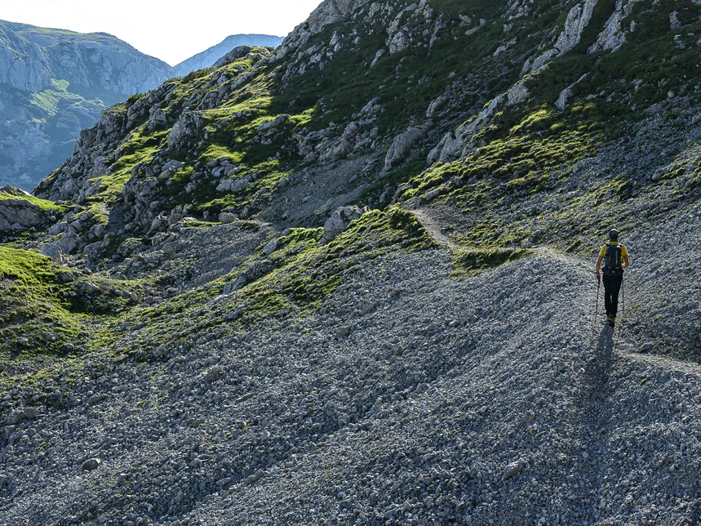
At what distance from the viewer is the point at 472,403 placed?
2533 cm

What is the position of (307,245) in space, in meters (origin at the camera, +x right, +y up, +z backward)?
(-3.08, 1.32, -55.69)

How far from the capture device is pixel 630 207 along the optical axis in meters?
40.5

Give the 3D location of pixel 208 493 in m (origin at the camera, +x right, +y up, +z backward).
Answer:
(-5.00, -8.28, -27.00)

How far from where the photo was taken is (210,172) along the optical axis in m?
81.8

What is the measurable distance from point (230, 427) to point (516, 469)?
46.0 feet

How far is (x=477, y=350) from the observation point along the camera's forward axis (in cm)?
3000

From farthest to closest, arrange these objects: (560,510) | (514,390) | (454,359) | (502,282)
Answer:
1. (502,282)
2. (454,359)
3. (514,390)
4. (560,510)

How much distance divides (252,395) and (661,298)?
18.1 meters

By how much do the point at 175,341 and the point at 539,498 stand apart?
27121 mm

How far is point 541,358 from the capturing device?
2625cm

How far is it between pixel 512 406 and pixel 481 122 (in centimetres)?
4589

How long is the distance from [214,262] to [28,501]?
30.5m

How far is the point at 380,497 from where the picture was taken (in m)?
22.4

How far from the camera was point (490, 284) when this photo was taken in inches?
1421

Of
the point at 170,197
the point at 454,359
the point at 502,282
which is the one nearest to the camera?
the point at 454,359

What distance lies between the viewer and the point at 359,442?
26.3m

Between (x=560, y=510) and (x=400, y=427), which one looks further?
(x=400, y=427)

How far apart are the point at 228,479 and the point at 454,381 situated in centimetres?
907

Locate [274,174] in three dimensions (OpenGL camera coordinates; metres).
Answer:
(-7.76, 9.36, -78.74)

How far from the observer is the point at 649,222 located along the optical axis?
37.8m

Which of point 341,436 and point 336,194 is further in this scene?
point 336,194

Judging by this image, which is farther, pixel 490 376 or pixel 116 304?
pixel 116 304
